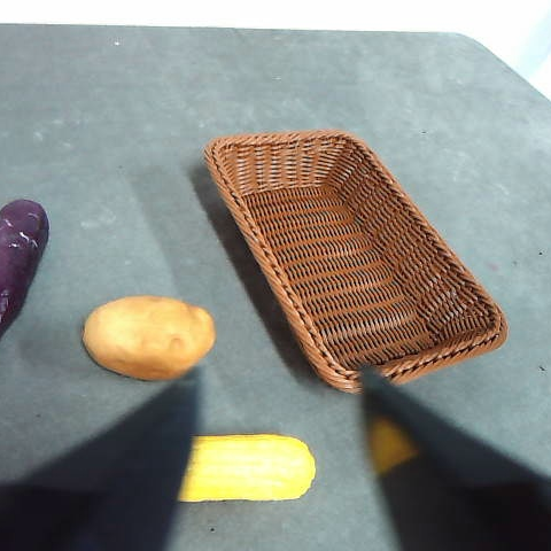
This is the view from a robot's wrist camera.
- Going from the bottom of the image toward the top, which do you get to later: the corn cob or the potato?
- the potato
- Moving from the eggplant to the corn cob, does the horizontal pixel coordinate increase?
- yes
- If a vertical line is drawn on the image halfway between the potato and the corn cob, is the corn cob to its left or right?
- right
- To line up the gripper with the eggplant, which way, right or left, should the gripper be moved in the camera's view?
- left
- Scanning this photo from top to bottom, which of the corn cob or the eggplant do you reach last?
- the corn cob
